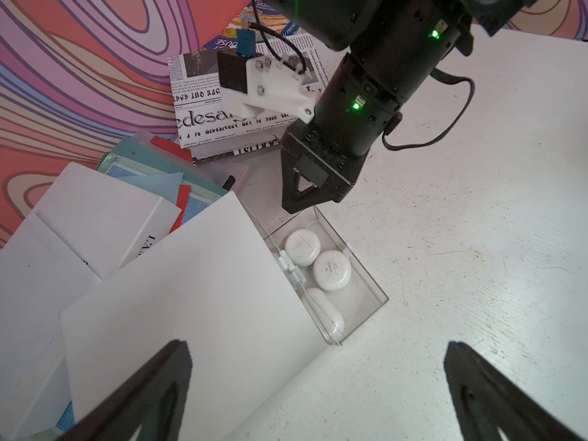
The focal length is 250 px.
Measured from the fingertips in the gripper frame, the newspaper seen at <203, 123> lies 0.190 m to the left, 0.036 m up and 0.335 m forward.
